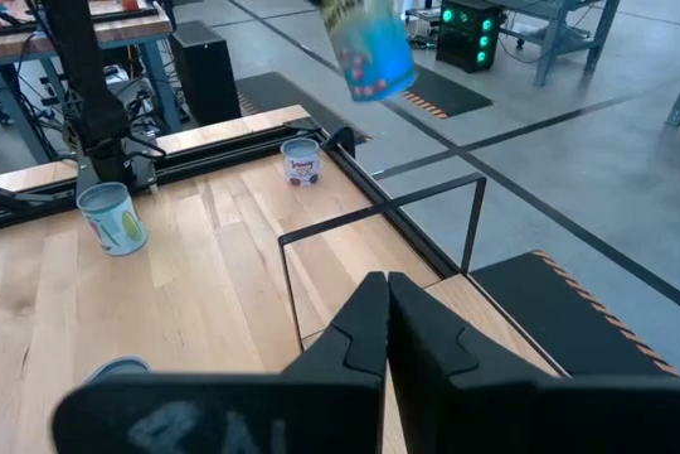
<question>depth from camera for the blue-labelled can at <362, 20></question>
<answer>~338 millimetres</answer>
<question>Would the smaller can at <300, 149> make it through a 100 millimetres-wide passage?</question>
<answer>Yes</answer>
